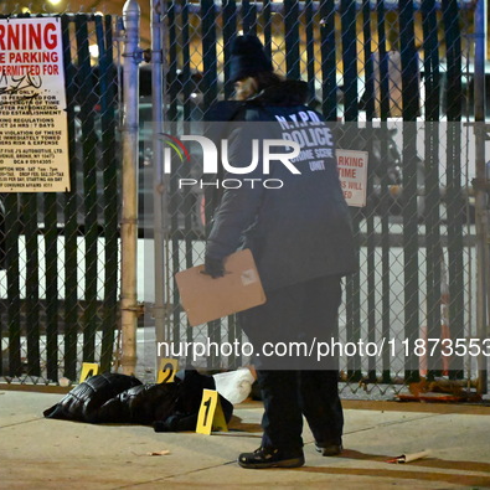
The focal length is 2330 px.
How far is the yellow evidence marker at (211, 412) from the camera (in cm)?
1343.7
